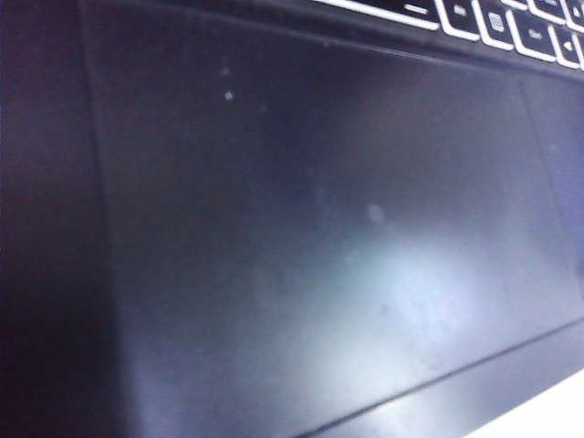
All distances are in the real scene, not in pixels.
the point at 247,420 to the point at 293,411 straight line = 7 millimetres
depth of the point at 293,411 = 61 millimetres
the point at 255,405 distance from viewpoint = 59 millimetres
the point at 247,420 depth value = 58 millimetres
